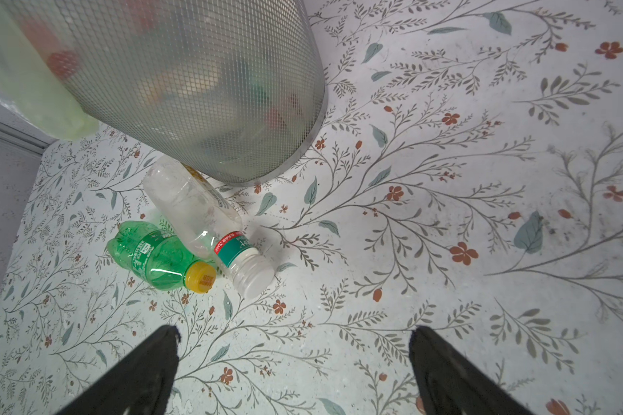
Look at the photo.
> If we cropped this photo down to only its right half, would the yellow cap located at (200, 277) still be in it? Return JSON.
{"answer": "no"}
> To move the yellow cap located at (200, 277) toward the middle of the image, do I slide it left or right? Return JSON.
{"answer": "right"}
